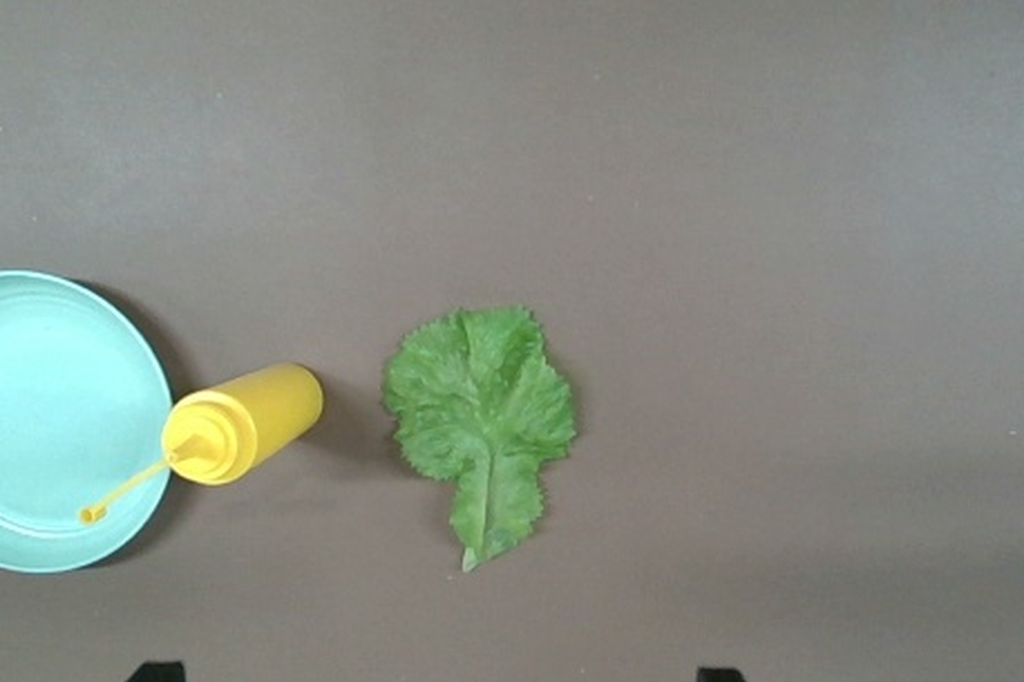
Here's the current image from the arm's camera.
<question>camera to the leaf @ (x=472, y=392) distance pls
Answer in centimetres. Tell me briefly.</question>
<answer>The camera sees the leaf @ (x=472, y=392) at a depth of 54.6 centimetres.</answer>
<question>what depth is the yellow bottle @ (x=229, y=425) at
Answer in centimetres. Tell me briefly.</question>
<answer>The camera is separated from the yellow bottle @ (x=229, y=425) by 42.1 centimetres.</answer>
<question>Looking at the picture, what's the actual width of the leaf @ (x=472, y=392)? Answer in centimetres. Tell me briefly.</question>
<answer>The real width of the leaf @ (x=472, y=392) is roughly 11.0 centimetres.</answer>
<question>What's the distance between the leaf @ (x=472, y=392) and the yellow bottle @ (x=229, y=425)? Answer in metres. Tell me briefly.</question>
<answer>Straight-line distance, the leaf @ (x=472, y=392) to the yellow bottle @ (x=229, y=425): 0.170 metres.</answer>
